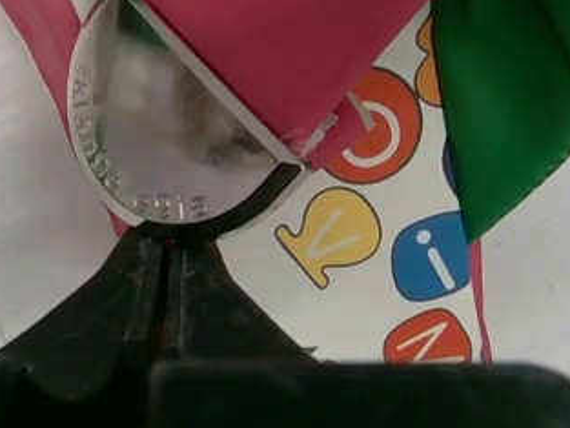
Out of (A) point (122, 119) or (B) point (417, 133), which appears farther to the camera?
(B) point (417, 133)

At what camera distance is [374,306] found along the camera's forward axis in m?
0.21

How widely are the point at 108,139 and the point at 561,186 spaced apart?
6.29 inches

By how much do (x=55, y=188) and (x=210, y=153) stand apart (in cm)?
7.3

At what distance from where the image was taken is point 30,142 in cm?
17.0

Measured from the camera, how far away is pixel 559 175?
0.752 feet

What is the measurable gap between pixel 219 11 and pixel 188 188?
30 millimetres

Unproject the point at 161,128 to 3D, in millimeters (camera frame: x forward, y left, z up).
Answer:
(119, 21, 15)

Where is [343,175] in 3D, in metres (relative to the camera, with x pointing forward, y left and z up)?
(0.188, -0.015, 0.010)

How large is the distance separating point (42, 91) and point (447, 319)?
13.2 cm

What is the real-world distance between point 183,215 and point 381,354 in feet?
0.36

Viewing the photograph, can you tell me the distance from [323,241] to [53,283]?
0.238ft

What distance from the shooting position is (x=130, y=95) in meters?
0.12

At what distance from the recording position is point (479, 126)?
16.3cm

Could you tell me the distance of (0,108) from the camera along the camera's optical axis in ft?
0.54

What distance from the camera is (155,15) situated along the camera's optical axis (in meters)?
0.12

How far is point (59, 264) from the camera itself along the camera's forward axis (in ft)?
0.60

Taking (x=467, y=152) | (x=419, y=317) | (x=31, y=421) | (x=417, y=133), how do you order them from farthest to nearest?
(x=419, y=317) > (x=417, y=133) > (x=467, y=152) > (x=31, y=421)

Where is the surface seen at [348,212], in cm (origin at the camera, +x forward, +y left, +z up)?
(19.3, -1.6, 0.1)

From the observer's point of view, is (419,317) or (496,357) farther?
(496,357)

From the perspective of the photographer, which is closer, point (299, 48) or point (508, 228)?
point (299, 48)

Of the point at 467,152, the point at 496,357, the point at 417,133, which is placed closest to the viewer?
the point at 467,152

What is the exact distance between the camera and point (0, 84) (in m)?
0.16
